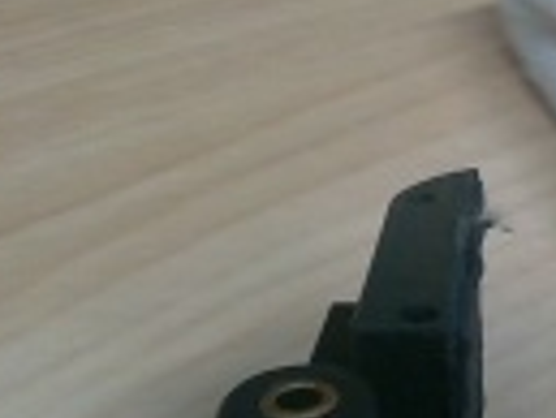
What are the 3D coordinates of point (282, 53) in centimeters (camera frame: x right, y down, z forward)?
(0.1, -2.8, 17.7)

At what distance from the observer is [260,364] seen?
13.8cm

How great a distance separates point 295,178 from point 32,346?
0.155 feet

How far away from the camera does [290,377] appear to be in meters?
0.076

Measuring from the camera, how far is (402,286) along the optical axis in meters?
0.083

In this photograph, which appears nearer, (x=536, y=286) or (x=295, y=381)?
(x=295, y=381)

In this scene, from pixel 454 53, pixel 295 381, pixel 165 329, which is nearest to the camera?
pixel 295 381

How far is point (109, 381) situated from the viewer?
0.137 m

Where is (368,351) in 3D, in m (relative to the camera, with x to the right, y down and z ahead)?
(0.007, 0.012, 0.077)

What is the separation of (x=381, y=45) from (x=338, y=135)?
0.025 meters

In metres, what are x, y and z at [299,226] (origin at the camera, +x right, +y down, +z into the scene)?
(0.004, 0.003, 0.153)

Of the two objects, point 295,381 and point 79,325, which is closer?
point 295,381

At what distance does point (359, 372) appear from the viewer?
7.8 cm

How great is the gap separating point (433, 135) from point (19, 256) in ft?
0.226

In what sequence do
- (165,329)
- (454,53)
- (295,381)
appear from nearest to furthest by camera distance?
(295,381) → (165,329) → (454,53)

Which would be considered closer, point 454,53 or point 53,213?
point 53,213

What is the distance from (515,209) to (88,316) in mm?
69

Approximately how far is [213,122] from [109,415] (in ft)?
0.180

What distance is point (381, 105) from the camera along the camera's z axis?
169mm

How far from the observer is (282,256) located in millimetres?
149

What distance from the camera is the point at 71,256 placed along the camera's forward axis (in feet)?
0.490

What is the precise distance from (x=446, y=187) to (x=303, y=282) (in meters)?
0.049

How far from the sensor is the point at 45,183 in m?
0.158
